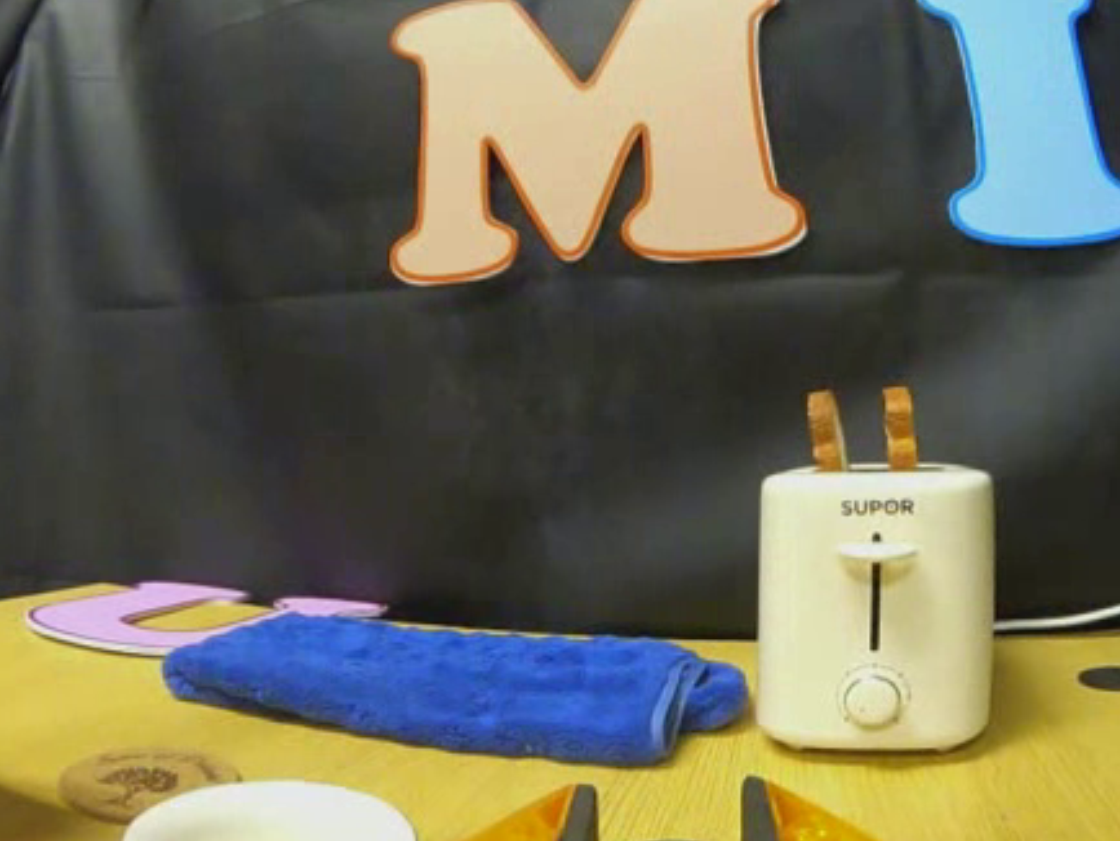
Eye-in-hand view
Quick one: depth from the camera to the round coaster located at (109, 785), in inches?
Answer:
12.4
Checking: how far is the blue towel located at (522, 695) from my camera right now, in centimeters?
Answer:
47.9
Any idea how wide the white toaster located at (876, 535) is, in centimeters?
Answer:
12.9
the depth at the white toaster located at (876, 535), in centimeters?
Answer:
41.6
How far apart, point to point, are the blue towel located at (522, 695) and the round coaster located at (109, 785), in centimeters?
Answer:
25.7
